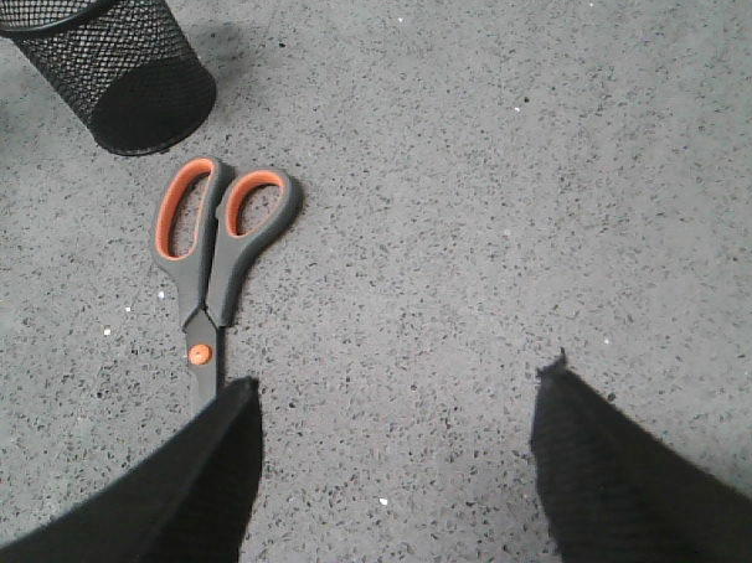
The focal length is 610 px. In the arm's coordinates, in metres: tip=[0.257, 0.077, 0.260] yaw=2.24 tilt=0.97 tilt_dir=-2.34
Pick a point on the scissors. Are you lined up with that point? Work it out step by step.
Scissors: pixel (207, 274)
Spot straight below the gripper: (477, 541)
Gap right in the image ≈ -0.124 m
Gap up in the image ≈ 0.129 m
Image right, in the arm's axes = (cos(yaw), sin(yaw)) = (cos(2.24), sin(2.24)) = (-0.620, 0.784)
Image up, in the arm's axes = (-sin(yaw), cos(yaw)) = (-0.784, -0.620)
Move = gap right · image right + gap up · image up = -0.124 · (-0.620, 0.784) + 0.129 · (-0.784, -0.620) = (-0.024, -0.177) m
New position = tip + move = (0.257, 0.077) + (-0.024, -0.177) = (0.233, -0.100) m
Length of the move = √((-0.024)² + (-0.177)²) = 0.179 m
Lined up (within 0.02 m)? 0.179 ≥ 0.02, so no
